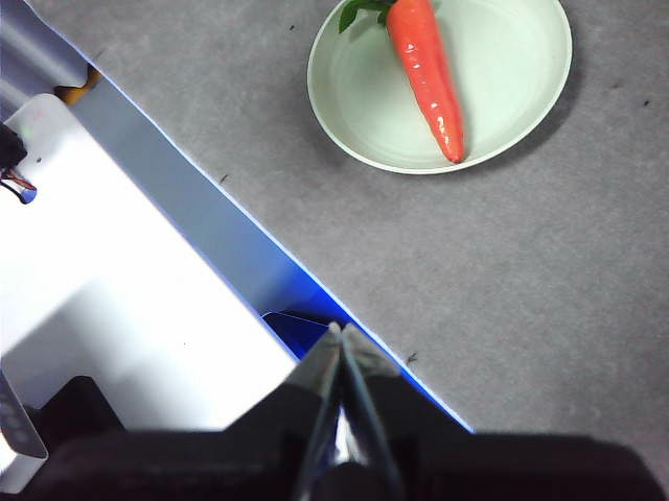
- How far is the surface at (625, 193) from where the picture was taken? Use cm. Just the number.
= 32.4
- Looking at this photo, what's the depth of the surface at (88, 292)? Use cm. Just the number.
= 40.5
- What's the range from the camera to the surface at (488, 425)? Use cm. Just the number.
= 30.2
- The surface at (390, 228) is how far from the camera? Use cm. Just the number.
= 35.8
- In three-dimensional space, how far apart are the surface at (488, 425) and the surface at (88, 292)? Use cm. Just the number.
= 33.6
- What's the depth to the surface at (515, 146)? Use cm. Just the number.
= 35.3
- Under 70 cm from the camera, the surface at (645, 157)? Write 1 for yes and 0 for no.
= 1
- Distance of the surface at (356, 80) relative to the surface at (515, 146)? Use cm. Just the number.
= 14.5
